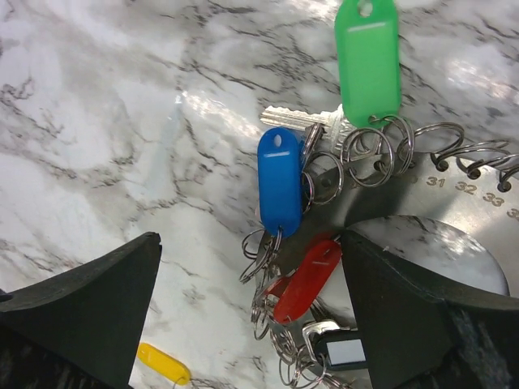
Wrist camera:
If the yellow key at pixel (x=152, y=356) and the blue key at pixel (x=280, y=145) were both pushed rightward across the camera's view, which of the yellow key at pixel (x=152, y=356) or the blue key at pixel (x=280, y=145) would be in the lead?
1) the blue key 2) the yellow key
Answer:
1) the blue key
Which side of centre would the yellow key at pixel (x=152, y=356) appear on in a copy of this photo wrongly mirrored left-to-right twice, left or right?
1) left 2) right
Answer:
1) left
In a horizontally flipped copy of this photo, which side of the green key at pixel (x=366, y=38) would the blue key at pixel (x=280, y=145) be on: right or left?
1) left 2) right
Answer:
2) right
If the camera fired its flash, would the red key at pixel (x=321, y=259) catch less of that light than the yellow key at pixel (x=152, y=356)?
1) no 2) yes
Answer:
1) no
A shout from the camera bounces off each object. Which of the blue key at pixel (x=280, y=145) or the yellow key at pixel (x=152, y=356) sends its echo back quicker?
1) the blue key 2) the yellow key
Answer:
1) the blue key
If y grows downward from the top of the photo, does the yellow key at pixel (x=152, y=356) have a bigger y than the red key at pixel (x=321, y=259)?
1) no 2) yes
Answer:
2) yes
